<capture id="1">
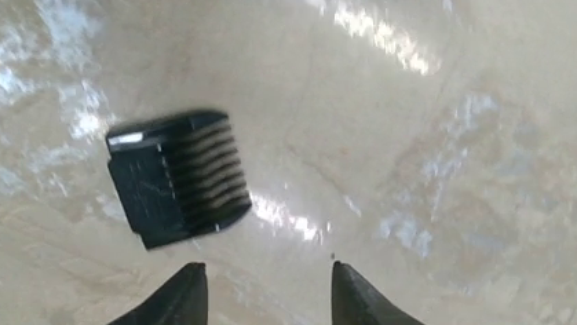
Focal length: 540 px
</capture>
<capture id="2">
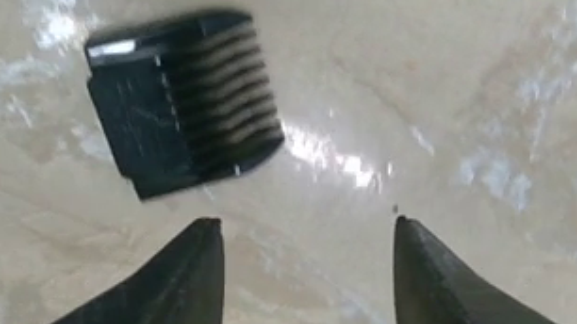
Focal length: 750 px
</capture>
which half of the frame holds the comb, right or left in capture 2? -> left
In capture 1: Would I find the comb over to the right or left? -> left
